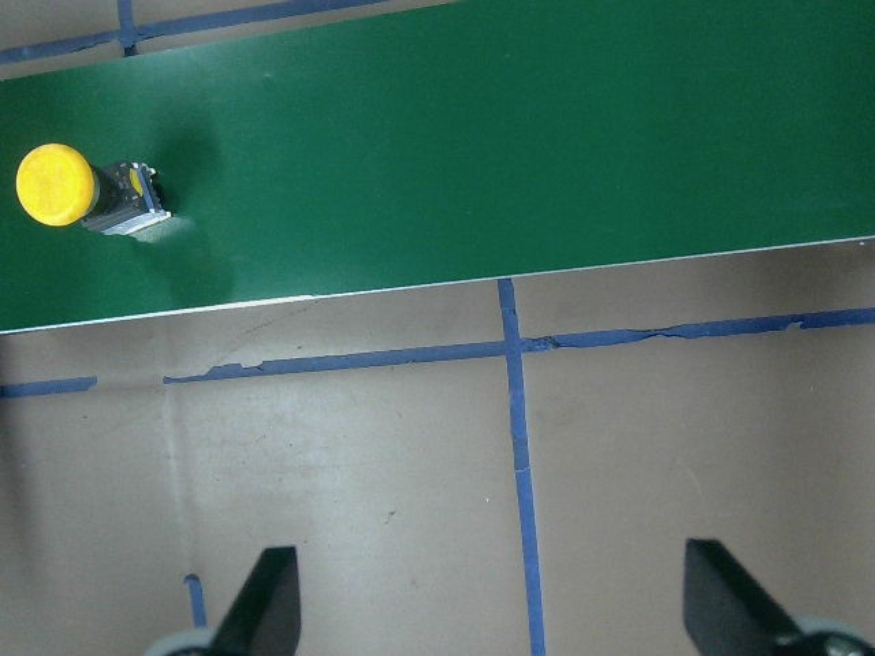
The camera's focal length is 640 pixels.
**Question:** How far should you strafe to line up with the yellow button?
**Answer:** left by 194mm

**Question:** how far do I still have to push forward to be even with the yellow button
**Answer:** roughly 152mm

